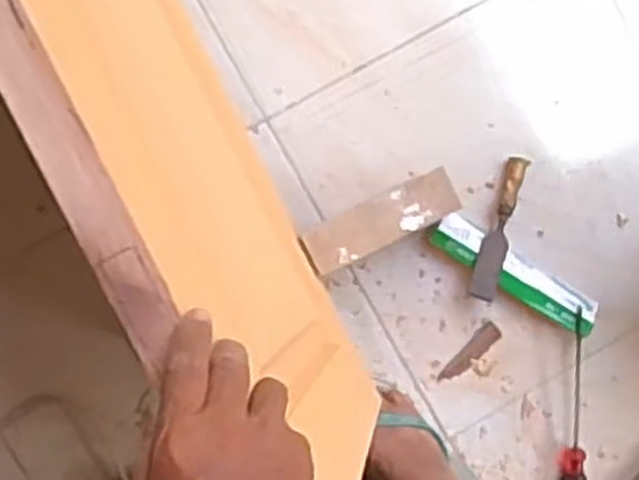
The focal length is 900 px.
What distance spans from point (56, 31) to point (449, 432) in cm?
78.1

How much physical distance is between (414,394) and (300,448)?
0.732 m

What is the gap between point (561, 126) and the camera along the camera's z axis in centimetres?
121.7

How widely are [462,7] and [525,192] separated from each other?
0.268m

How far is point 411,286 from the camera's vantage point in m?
1.220

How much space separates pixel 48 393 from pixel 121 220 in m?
0.713

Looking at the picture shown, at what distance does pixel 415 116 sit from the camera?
4.041 feet

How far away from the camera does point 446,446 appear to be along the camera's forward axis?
1.218 metres

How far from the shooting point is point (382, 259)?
122.5 cm

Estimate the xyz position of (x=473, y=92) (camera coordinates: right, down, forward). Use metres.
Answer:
(0.212, -0.202, 1.228)

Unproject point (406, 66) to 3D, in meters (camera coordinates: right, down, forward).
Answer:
(0.121, -0.236, 1.239)

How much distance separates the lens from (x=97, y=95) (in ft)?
2.210

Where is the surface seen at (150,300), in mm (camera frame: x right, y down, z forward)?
(-98, 36, 559)

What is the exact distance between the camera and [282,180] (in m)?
1.215

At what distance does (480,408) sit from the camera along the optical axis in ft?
4.038

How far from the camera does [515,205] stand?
1.202m
